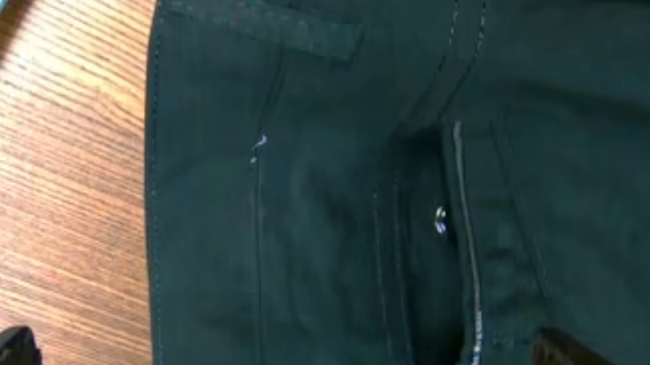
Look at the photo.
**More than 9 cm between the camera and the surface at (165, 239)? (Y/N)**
Y

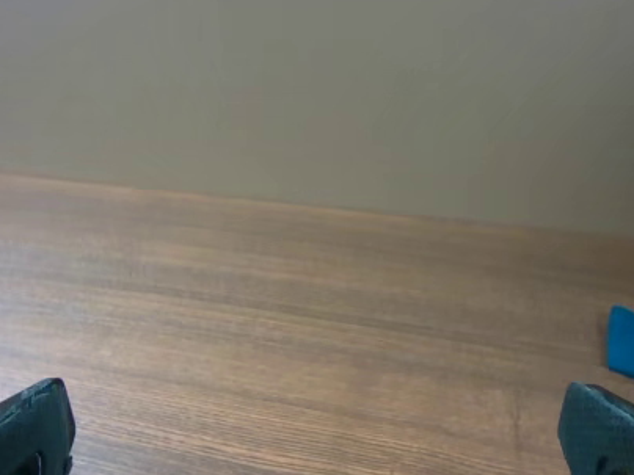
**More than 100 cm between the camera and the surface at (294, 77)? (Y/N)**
N

